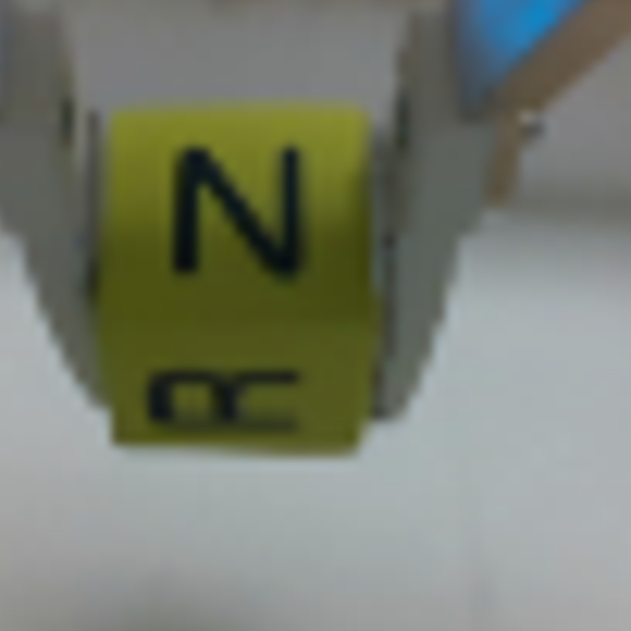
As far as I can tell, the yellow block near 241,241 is 7 in from the camera.
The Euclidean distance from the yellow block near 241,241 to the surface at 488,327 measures 5 in.
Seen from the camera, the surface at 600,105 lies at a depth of 12 in.
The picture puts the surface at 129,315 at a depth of 6 in.
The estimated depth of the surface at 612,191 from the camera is 13 in.
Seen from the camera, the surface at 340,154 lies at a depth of 7 in.
